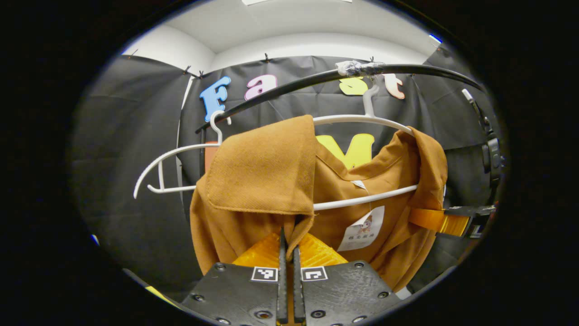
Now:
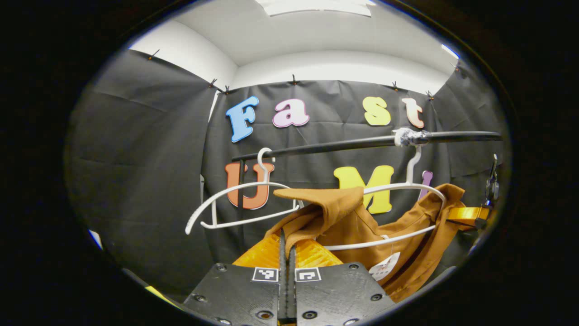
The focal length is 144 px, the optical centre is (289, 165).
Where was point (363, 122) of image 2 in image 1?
[338, 92]
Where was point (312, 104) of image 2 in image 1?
[284, 78]
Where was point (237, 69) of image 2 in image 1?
[214, 56]
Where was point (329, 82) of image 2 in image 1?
[302, 57]
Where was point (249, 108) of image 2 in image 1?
[221, 88]
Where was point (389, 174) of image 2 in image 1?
[369, 143]
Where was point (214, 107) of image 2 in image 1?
[188, 91]
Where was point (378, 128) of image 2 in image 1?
[354, 98]
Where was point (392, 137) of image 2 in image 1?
[339, 67]
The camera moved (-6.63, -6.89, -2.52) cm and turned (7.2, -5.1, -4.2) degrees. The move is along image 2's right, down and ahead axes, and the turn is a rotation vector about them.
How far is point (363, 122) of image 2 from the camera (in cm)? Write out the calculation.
Same point in image 1: (338, 92)
Lens distortion: too large to triangulate
Depth by eye ≈ 73.1 cm
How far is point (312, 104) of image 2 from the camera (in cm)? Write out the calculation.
Same point in image 1: (284, 78)
Lens distortion: too large to triangulate
Depth by eye ≈ 82.5 cm
